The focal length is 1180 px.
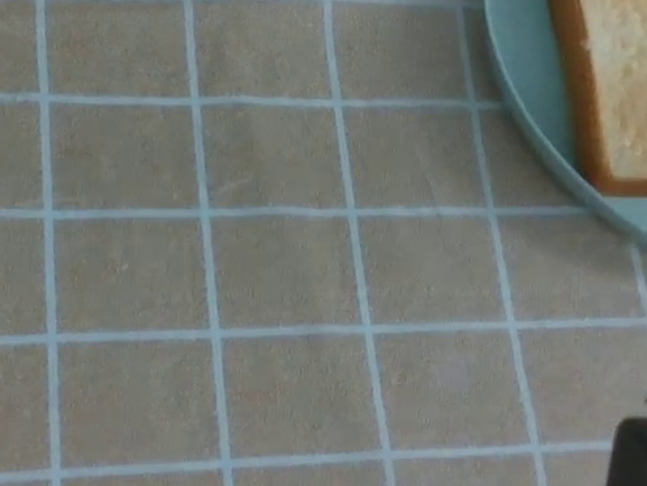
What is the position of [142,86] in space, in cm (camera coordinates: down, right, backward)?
(-4.8, -5.6, -36.1)

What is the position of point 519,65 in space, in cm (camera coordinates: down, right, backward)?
(-5.9, 6.5, -39.7)

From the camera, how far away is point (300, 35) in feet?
1.260

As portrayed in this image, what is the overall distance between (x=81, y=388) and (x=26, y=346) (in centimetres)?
1.9

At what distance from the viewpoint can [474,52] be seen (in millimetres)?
401

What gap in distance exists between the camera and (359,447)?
34.5 centimetres

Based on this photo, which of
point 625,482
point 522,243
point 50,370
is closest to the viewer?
point 625,482

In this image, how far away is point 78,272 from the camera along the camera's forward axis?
0.334 meters

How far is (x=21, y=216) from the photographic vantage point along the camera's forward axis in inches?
13.17

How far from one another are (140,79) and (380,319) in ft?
0.344

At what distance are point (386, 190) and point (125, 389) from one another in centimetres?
10.6

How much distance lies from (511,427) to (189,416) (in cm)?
10.0

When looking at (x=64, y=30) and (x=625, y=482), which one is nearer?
(x=625, y=482)

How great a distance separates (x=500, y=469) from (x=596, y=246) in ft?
0.271

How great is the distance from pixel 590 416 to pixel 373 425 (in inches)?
2.85

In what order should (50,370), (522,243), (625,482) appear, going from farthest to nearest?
(522,243) → (50,370) → (625,482)

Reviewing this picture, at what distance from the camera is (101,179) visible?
0.346m

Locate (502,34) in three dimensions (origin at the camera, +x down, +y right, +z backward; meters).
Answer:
(-0.070, 0.060, -0.399)

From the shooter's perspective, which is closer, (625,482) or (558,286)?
(625,482)

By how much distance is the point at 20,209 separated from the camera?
0.335 m

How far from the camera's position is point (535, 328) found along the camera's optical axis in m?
0.379

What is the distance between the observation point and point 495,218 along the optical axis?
0.384 metres
